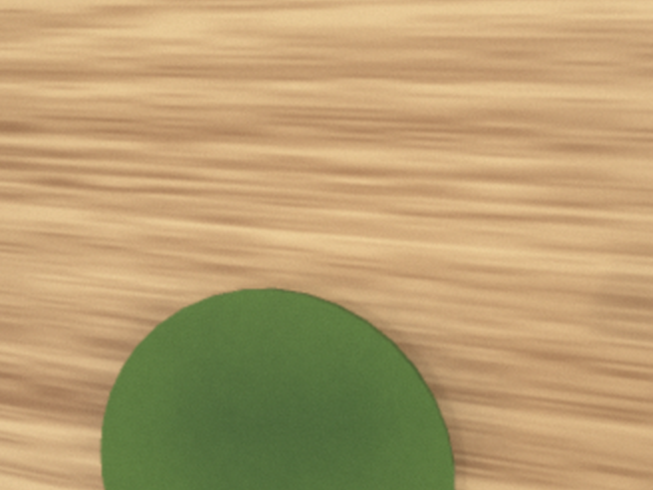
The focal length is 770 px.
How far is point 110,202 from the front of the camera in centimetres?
20.7

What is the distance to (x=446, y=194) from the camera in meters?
0.186

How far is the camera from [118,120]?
20.5 centimetres

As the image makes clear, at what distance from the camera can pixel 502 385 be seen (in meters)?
0.185

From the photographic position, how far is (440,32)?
185 millimetres

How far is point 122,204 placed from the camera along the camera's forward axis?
8.10 inches
